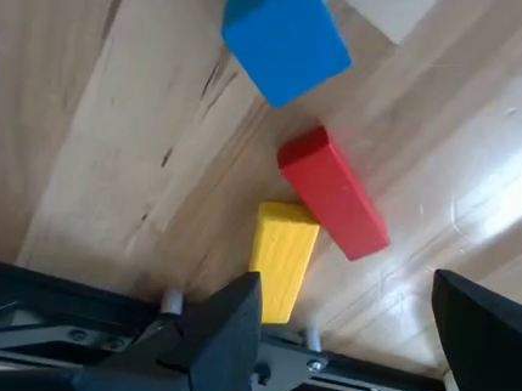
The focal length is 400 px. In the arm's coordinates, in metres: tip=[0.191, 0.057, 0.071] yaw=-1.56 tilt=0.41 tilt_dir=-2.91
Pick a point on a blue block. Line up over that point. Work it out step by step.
Blue block: at (280, 32)
Going straight down, the gripper lands at: (321, 137)
Gap right in the image ≈ -0.014 m
Gap up in the image ≈ 0.050 m
Image right, in the arm's axes = (cos(yaw), sin(yaw)) = (cos(-1.56), sin(-1.56)) = (0.011, -1.000)
Image up, in the arm's axes = (-sin(yaw), cos(yaw)) = (1.000, 0.011)
Move = gap right × image right + gap up × image up = -0.014 × (0.011, -1.000) + 0.050 × (1.000, 0.011) = (0.050, 0.015) m
New position = tip + move = (0.191, 0.057) + (0.050, 0.015) = (0.241, 0.072) m
Length of the move = √(0.050² + 0.015²) = 0.052 m
Lined up before the move (within 0.02 m)? 0.052 ≥ 0.02, so no
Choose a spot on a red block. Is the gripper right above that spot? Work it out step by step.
Red block: at (324, 181)
Going straight down, the gripper lands at: (321, 137)
Gap right in the image ≈ 0.001 m
Gap up in the image ≈ -0.019 m
Image right, in the arm's axes = (cos(yaw), sin(yaw)) = (cos(-1.56), sin(-1.56)) = (0.011, -1.000)
Image up, in the arm's axes = (-sin(yaw), cos(yaw)) = (1.000, 0.011)
Move = gap right × image right + gap up × image up = 0.001 × (0.011, -1.000) + (-0.019) × (1.000, 0.011) = (-0.019, -0.001) m
New position = tip + move = (0.191, 0.057) + (-0.019, -0.001) = (0.172, 0.056) m
Length of the move = √((-0.019)² + (-0.001)²) = 0.019 m
Lined up (within 0.02 m)? 0.019 < 0.02, so yes
